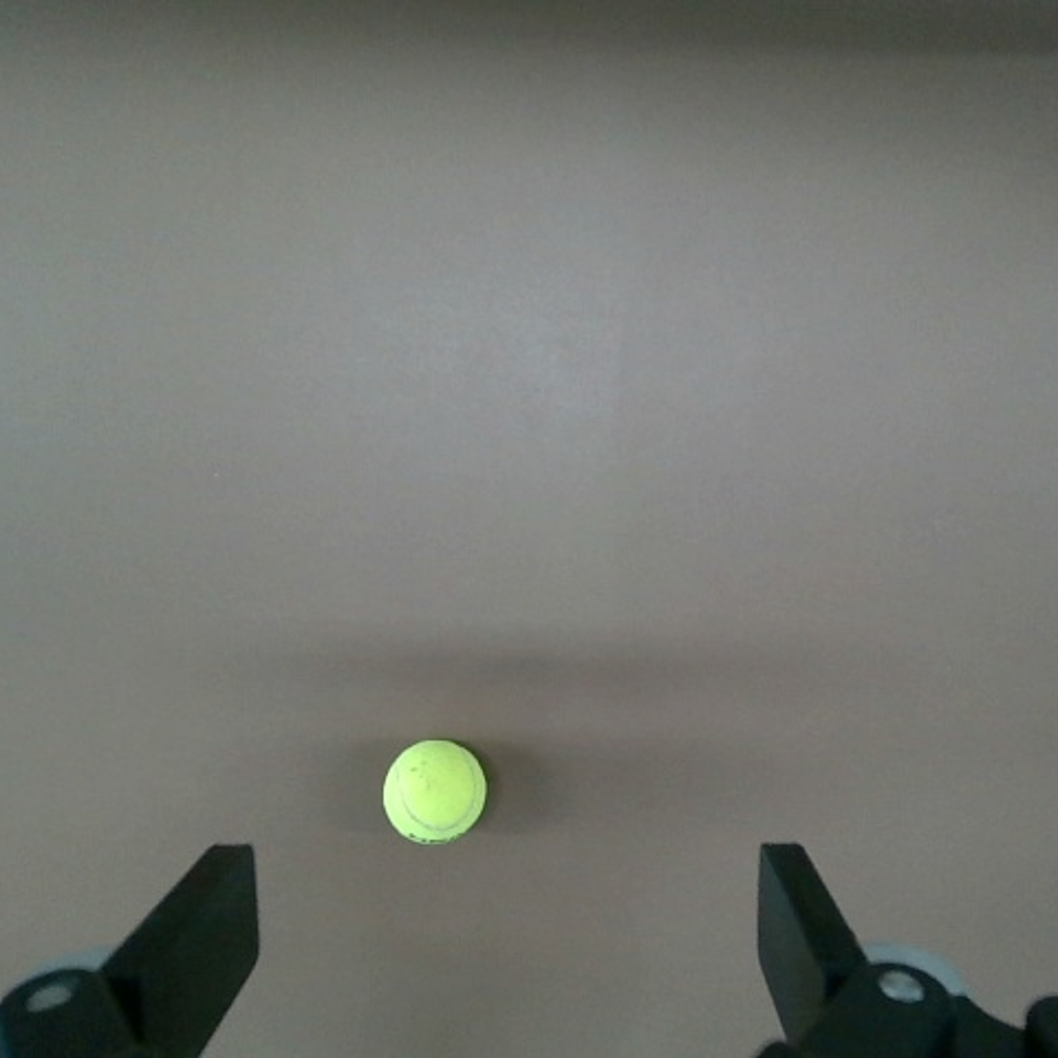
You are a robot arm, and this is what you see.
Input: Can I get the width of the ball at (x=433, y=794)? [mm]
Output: About 64 millimeters.
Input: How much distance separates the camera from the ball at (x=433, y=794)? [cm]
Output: About 53.5 centimeters.
